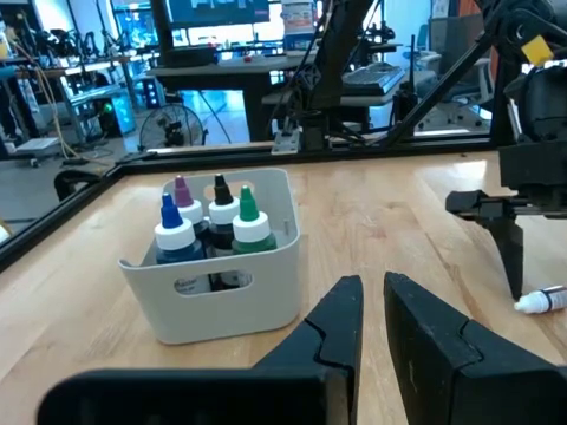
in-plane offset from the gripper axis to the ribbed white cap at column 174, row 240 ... Left: 12.7 cm / down: 5.6 cm.
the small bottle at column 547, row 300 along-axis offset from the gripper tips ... 17.8 cm.
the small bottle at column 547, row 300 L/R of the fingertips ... Right.
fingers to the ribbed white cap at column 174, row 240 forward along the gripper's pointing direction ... 16.0 cm.
